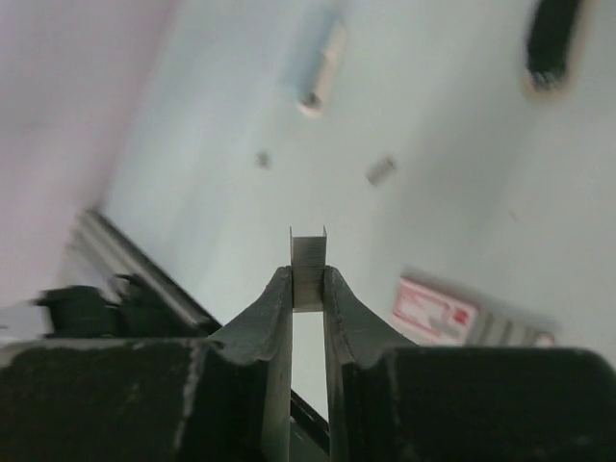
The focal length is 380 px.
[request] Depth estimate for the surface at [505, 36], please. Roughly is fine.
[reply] Its depth is about 317 millimetres.
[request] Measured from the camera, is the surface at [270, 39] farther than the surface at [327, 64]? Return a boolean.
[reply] true
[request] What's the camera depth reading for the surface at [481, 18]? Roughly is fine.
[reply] Estimated at 330 millimetres.
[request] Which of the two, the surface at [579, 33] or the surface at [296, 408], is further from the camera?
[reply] I'd go with the surface at [296, 408].
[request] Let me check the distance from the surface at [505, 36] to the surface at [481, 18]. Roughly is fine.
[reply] Best guess: 30 millimetres.
